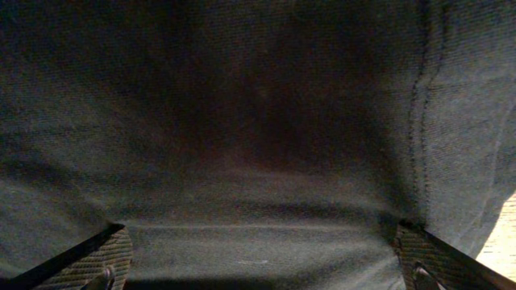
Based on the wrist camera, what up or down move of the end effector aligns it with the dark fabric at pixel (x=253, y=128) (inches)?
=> up by 1.7 inches
